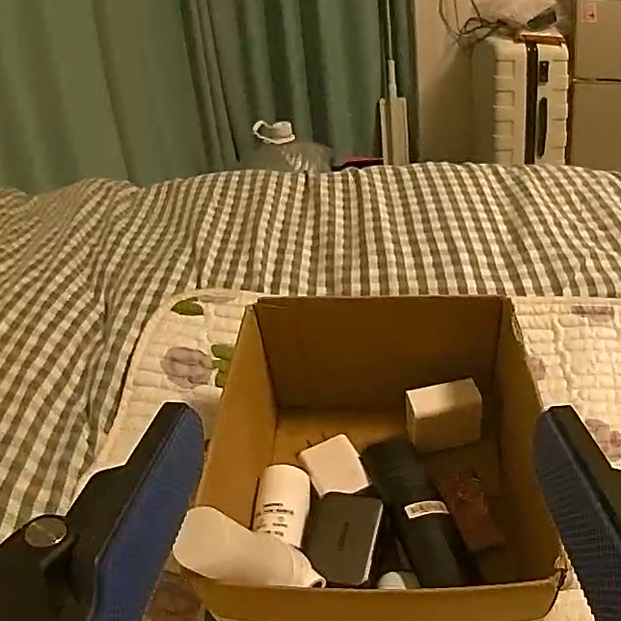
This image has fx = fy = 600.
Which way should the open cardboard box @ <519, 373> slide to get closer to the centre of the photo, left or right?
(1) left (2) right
(1) left
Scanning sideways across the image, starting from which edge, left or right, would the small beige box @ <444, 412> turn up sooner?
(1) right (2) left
(1) right
